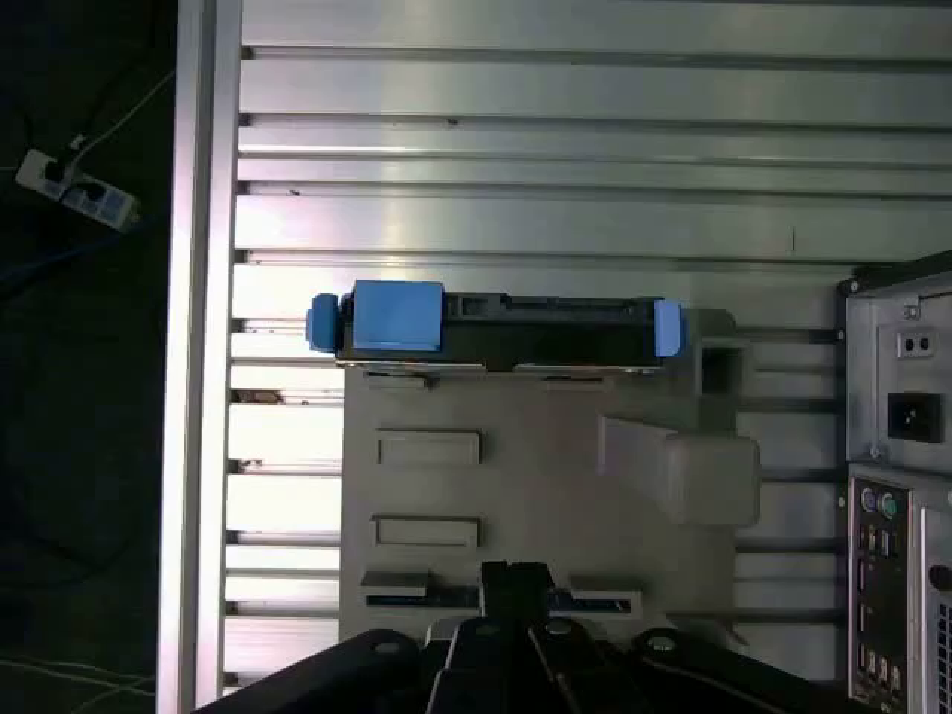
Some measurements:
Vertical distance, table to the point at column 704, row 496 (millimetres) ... 145
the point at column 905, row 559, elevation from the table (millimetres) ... 48
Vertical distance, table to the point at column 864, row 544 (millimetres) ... 21
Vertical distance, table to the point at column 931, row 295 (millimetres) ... 47
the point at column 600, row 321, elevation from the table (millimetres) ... 154
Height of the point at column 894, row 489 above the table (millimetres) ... 41
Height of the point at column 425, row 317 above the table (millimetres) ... 159
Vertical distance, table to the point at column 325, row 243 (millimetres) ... 0
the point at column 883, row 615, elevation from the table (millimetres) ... 33
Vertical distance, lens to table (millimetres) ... 333
